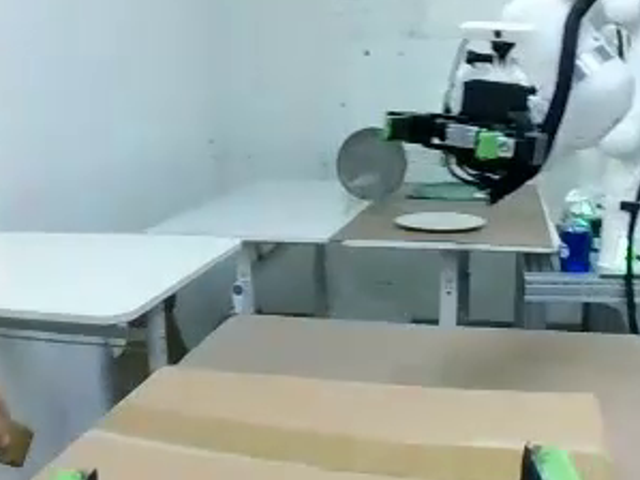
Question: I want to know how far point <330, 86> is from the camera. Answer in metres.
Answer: That's 3.25 m.

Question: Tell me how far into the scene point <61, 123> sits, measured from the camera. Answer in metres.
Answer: 2.31 m.

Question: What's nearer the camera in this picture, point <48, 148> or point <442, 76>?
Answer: I'd say point <48, 148>.

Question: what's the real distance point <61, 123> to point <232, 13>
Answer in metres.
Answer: My estimate is 1.22 m.

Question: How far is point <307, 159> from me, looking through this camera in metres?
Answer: 3.33 m, roughly.

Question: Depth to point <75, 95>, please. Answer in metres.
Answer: Around 2.37 m.

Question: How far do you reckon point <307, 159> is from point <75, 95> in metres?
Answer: My estimate is 1.21 m.

